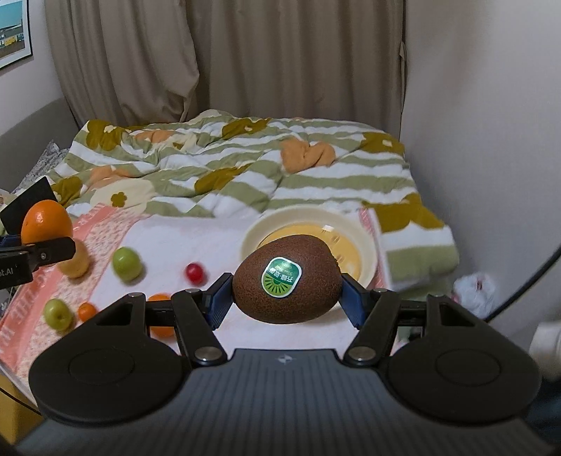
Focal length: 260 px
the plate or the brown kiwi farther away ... The plate.
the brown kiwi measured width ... 5.4 cm.
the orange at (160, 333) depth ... 27.1 cm.
